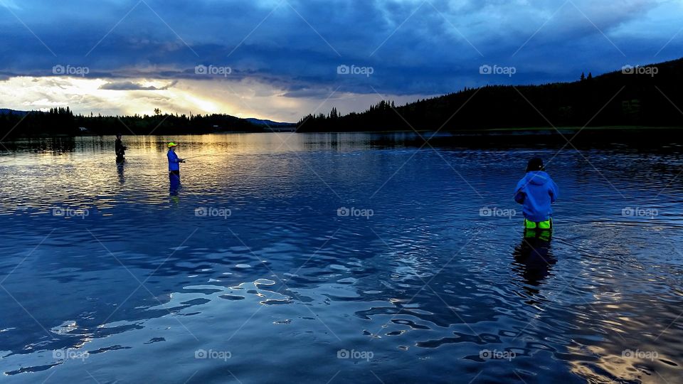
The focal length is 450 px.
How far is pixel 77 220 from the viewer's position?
20578mm

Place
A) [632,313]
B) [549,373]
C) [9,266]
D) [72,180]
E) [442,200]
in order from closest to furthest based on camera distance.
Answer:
[549,373], [632,313], [9,266], [442,200], [72,180]

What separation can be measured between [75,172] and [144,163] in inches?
499

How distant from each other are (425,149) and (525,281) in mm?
67599

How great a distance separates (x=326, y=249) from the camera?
15297 mm

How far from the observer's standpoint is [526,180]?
14180 millimetres

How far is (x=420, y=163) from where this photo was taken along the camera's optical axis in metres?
50.2

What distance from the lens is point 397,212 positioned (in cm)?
2177

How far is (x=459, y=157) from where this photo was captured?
57750mm

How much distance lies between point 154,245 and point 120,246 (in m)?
1.18

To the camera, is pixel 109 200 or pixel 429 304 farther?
pixel 109 200

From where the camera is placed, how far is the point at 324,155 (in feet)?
228

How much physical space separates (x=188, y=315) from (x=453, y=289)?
628 cm

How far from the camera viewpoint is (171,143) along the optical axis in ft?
98.7

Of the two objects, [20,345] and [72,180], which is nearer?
[20,345]

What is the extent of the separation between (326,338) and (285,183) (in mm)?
25653

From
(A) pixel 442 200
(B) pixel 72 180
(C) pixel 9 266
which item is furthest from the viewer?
(B) pixel 72 180

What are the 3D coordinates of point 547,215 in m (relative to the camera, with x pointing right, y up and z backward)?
(6.56, -0.76, -14.26)

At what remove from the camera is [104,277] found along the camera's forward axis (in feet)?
40.8

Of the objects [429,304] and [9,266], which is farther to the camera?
[9,266]

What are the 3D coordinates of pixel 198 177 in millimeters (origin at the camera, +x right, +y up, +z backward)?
(-12582, 1280, -39312)

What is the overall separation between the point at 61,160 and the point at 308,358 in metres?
65.5

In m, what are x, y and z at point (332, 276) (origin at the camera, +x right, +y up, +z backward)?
(-0.25, -2.34, -12.45)
